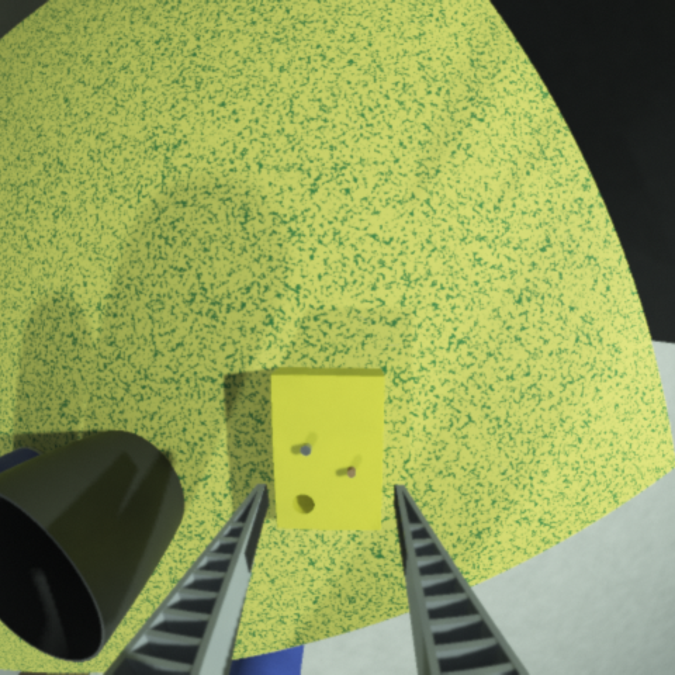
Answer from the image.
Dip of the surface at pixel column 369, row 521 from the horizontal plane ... 0°
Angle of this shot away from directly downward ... 4°
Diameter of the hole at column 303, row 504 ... 1.5 centimetres
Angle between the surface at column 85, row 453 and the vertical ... 3°
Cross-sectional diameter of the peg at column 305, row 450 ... 0.7 centimetres
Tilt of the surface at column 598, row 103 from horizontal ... 90°
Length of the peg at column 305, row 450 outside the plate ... 0.6 centimetres
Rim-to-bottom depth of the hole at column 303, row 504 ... 1.1 centimetres
